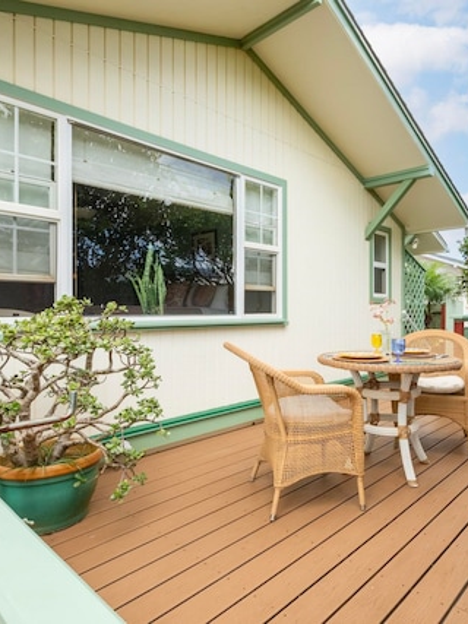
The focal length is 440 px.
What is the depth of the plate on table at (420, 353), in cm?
343.2
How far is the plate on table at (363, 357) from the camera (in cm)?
321.3
